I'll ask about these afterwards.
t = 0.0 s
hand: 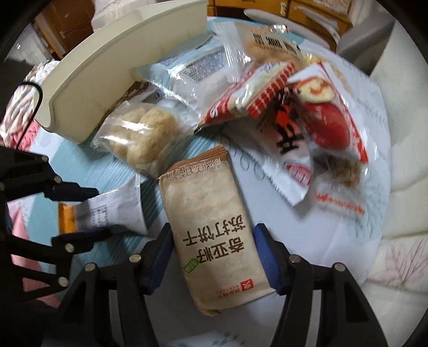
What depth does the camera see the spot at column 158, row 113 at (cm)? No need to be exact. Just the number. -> 13
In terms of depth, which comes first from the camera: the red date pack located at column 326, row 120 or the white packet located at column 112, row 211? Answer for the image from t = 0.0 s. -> red date pack
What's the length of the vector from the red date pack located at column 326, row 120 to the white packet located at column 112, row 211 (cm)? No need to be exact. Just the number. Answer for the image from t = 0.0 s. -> 17
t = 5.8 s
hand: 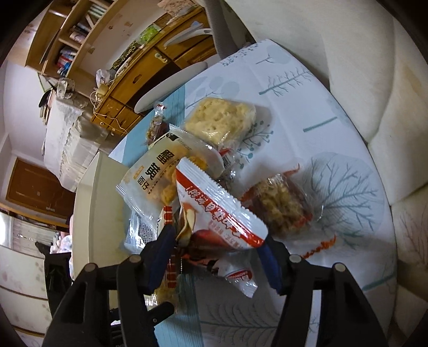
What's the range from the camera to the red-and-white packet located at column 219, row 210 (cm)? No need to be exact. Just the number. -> 10
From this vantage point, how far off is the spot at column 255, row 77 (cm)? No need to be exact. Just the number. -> 20
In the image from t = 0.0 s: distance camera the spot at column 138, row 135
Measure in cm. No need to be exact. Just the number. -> 13
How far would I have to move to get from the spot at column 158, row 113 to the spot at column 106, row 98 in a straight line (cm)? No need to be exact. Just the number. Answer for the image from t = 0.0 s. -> 10
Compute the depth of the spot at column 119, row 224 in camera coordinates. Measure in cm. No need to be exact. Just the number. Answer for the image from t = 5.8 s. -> 25
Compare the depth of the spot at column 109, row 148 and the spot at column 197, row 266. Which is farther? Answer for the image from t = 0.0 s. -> spot at column 109, row 148
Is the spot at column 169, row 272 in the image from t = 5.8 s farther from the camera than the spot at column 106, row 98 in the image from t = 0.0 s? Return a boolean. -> False
